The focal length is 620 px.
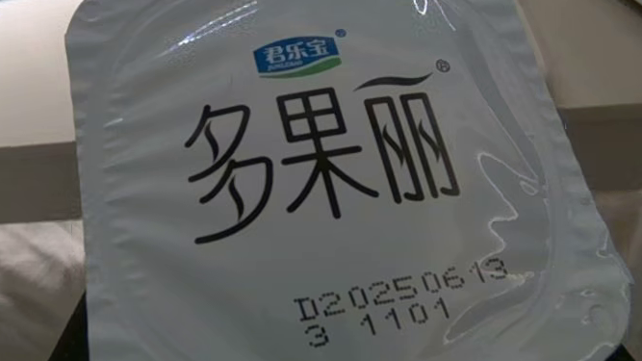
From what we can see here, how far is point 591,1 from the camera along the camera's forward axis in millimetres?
573

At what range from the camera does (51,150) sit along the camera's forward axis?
1.659ft

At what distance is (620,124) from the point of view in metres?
0.487

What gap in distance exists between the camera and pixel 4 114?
540 mm

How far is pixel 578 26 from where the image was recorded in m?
0.549

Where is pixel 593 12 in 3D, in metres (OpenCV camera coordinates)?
(0.233, -0.145, 0.560)

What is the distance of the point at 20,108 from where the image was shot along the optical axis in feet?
1.778

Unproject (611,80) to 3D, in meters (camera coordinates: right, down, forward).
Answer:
(0.219, -0.076, 0.495)

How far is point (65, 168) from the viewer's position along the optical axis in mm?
520

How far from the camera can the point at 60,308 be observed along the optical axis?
0.851 metres

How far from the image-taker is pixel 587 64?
0.512 meters
